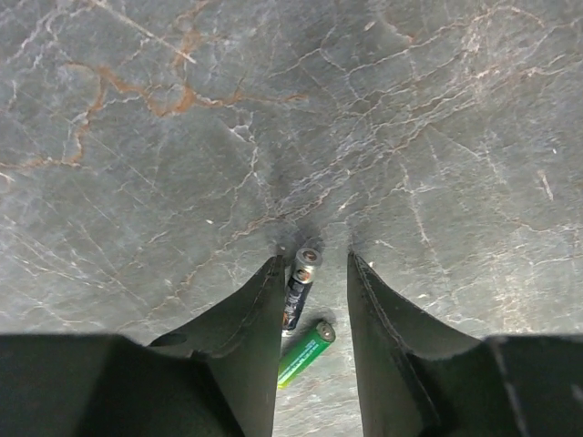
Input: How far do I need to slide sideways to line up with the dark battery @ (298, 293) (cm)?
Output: left by 0.7
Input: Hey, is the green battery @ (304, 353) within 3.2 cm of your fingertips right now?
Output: no
